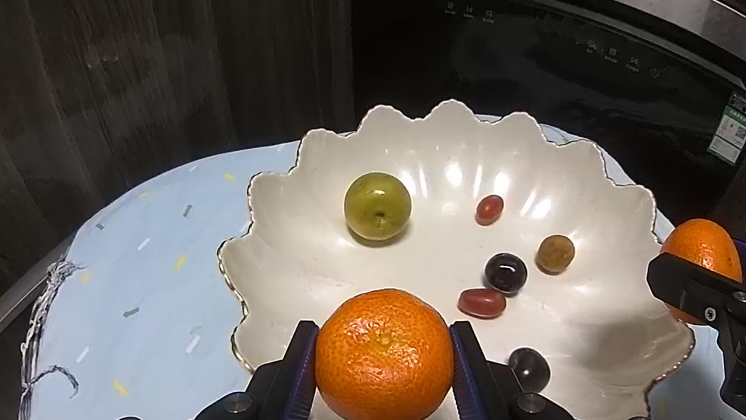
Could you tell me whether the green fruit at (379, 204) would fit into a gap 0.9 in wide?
no
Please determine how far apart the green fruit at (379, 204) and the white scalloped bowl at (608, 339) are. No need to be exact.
7 in
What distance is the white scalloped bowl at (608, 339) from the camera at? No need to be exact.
8 in
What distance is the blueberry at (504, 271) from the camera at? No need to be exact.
9 in
